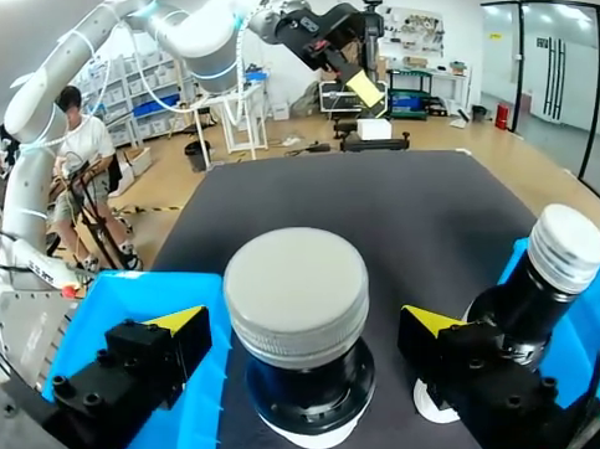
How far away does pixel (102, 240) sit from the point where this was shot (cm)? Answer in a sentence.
Looking through the camera, pixel (102, 240) is about 119.9 centimetres away.

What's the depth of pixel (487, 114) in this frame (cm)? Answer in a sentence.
The distance from the camera to pixel (487, 114) is 340.3 centimetres.

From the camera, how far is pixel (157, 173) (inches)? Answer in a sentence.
Along the camera's viewing axis, pixel (157, 173) is 101.8 inches out.

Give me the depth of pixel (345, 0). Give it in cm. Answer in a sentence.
From where the picture was taken, pixel (345, 0) is about 280.7 centimetres away.

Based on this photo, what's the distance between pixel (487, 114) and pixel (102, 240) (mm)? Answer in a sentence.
distance from pixel (487, 114) to pixel (102, 240) is roughly 5283 millimetres

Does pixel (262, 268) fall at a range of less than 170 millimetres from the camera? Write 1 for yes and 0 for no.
1

